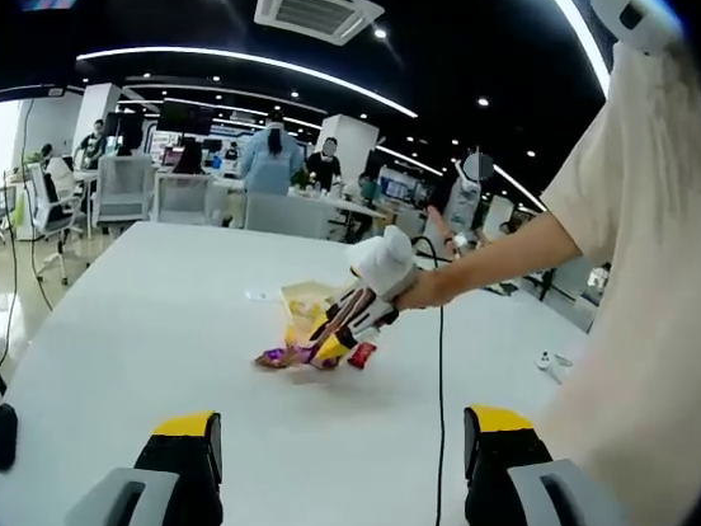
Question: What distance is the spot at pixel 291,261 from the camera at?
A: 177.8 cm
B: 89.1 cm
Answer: B

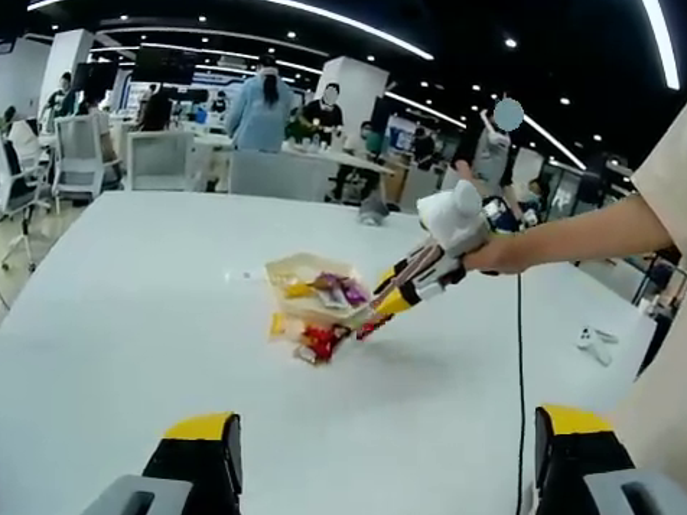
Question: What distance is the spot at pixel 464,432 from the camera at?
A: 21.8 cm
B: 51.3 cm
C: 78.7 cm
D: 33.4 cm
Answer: D

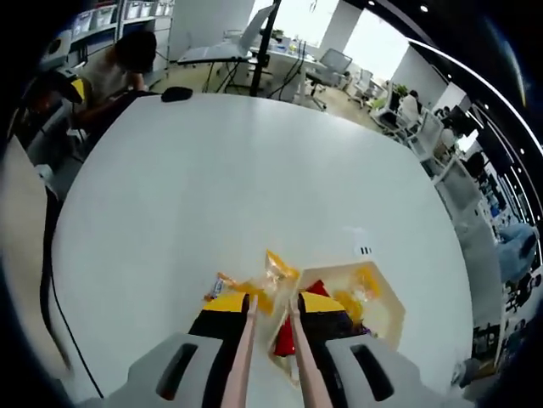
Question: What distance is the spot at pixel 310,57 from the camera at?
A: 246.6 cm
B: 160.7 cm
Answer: B

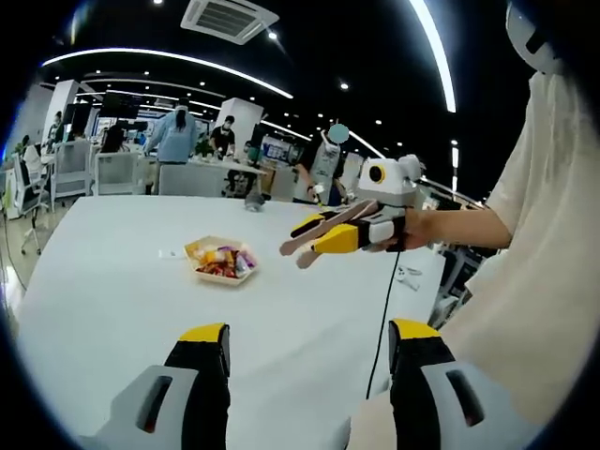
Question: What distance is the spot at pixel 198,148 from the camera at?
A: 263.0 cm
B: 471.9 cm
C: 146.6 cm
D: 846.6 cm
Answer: A

